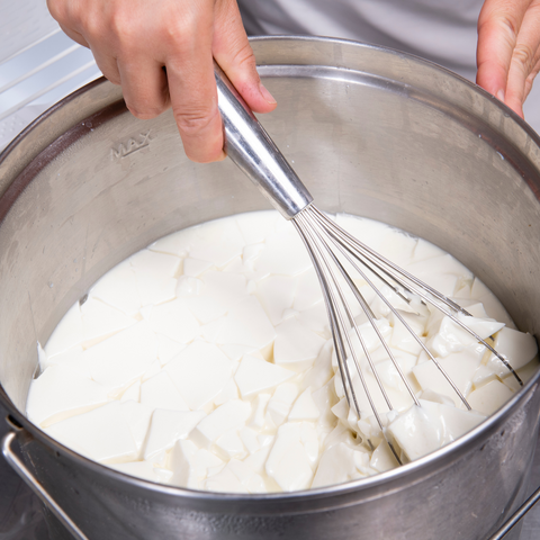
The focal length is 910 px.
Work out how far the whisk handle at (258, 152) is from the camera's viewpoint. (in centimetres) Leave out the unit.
42.7
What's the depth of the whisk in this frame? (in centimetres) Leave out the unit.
44.9
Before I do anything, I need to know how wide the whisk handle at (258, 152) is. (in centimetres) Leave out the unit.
2.0
